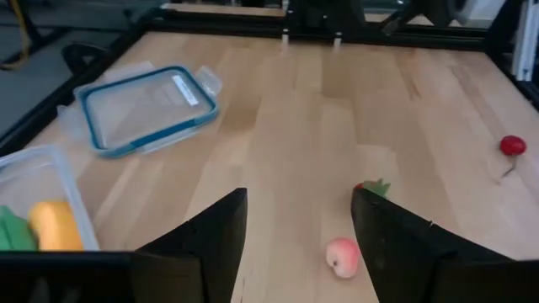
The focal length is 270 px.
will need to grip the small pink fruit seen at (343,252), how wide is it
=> 0.027 meters.
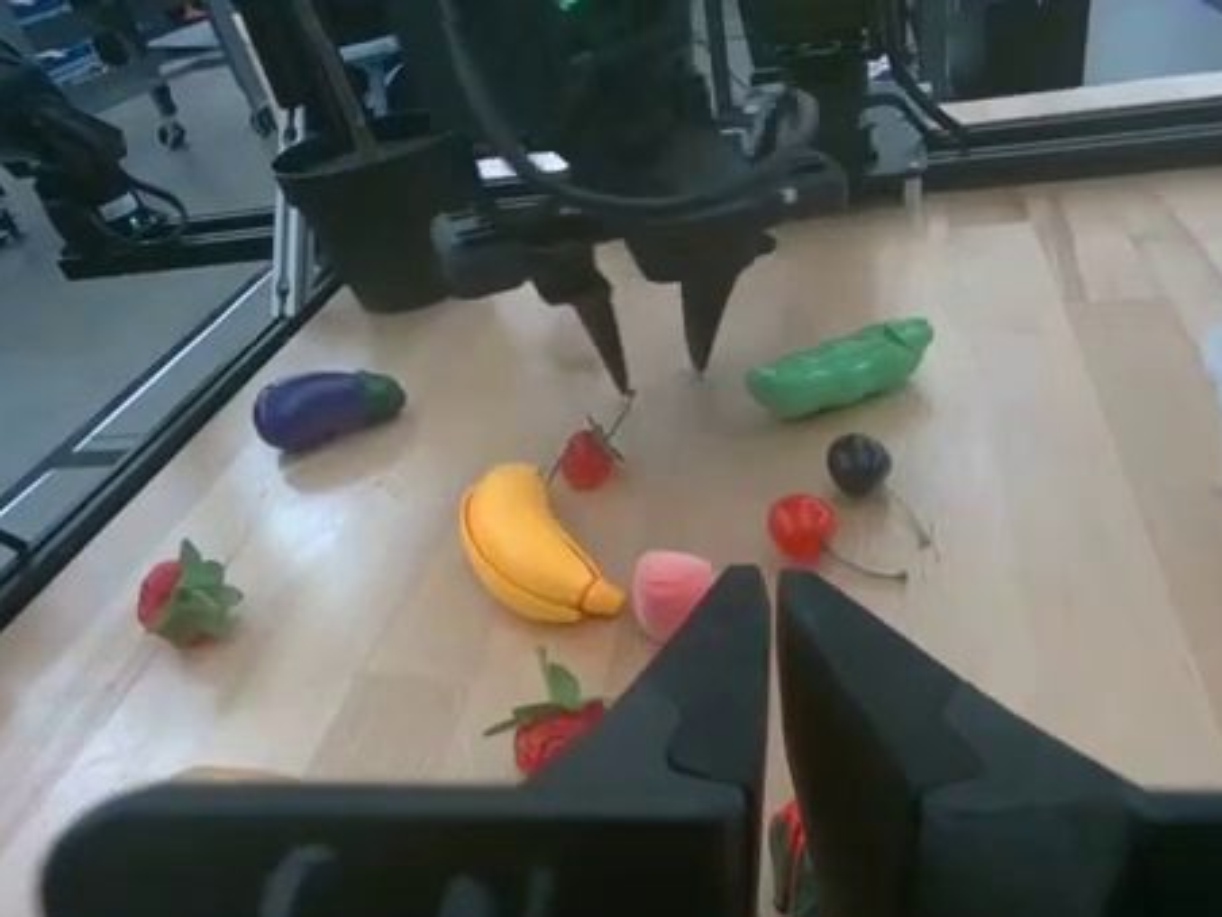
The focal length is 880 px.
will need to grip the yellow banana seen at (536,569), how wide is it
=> 0.034 meters.
